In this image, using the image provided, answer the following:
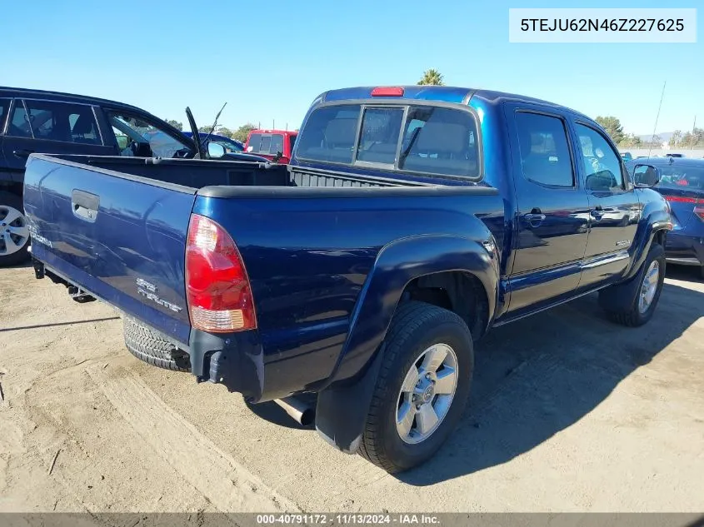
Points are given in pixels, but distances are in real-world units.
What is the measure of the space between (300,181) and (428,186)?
1.41m

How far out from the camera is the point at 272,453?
8.95 ft

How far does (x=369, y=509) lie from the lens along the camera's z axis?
2396mm

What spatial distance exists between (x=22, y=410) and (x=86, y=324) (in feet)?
4.27

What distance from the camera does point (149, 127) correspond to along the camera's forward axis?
6879 mm

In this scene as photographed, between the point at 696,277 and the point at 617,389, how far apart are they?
505 centimetres

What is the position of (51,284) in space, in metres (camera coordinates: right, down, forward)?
(-2.91, 0.20, 5.07)

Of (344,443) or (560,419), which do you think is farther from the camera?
(560,419)

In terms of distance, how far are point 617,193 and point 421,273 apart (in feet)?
8.75

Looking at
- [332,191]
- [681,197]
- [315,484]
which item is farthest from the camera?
[681,197]

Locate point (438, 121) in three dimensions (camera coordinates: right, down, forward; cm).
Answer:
(56, -92, 339)

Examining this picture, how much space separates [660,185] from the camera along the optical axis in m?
7.54

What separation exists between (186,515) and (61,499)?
0.57 m

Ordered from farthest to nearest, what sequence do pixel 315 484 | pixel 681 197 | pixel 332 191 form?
pixel 681 197 > pixel 315 484 > pixel 332 191

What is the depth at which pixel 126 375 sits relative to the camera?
3355 mm

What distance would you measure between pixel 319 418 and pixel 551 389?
6.49 ft

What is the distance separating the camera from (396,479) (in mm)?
2629

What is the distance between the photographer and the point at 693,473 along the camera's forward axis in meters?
2.85

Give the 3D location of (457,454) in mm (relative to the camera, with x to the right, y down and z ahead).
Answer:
(576, 1044, 2854)

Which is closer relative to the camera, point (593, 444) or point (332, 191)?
point (332, 191)

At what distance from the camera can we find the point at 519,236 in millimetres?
3178

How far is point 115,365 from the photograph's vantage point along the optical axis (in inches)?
137

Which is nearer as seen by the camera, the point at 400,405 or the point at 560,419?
the point at 400,405
